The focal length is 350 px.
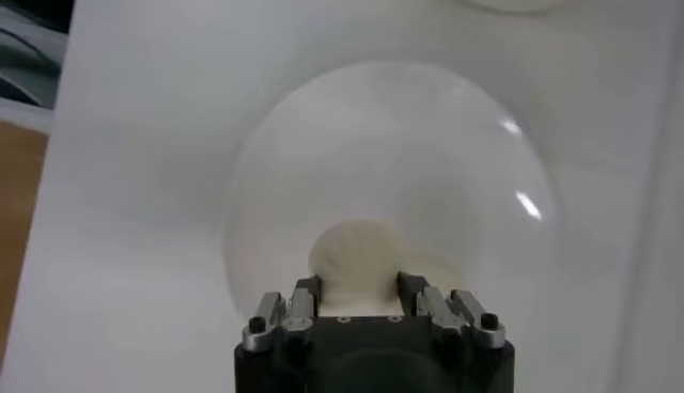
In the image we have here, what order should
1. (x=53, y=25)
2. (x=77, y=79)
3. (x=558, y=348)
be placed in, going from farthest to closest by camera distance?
(x=53, y=25) → (x=558, y=348) → (x=77, y=79)

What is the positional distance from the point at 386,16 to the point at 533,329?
350 millimetres

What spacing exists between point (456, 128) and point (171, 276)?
0.296 metres

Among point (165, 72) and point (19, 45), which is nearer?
point (165, 72)

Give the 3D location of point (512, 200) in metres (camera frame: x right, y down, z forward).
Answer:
(0.165, -0.003, 0.346)

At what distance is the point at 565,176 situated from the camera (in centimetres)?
36.6

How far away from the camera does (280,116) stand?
1.006 feet

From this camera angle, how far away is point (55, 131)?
30.0 cm

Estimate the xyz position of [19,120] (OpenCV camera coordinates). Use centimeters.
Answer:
(-68.5, -17.5, 73.5)

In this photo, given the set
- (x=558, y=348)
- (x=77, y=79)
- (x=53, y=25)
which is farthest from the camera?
(x=53, y=25)

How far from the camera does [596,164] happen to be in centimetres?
37.1

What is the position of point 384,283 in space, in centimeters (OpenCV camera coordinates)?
(2.5, 5.1, 22.5)

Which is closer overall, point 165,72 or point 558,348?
point 165,72

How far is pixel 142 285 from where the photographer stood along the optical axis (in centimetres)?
31.2

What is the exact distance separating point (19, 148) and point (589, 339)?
1.111 metres

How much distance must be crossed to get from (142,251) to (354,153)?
21.0 centimetres

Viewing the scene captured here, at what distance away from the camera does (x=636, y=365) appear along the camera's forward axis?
0.382 m

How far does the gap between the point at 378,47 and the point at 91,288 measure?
1.120ft

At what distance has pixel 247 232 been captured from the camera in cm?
31.5

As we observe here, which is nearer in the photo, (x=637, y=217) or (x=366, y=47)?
(x=366, y=47)

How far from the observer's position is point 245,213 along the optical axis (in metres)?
0.313

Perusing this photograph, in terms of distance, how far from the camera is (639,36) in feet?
1.230

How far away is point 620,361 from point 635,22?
366 mm
